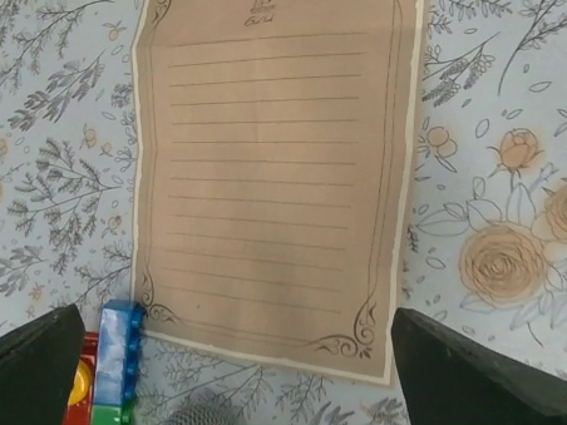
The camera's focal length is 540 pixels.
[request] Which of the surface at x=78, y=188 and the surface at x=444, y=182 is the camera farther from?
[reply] the surface at x=78, y=188
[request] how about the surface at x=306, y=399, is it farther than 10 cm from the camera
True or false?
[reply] true
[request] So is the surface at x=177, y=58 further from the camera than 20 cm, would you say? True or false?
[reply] true
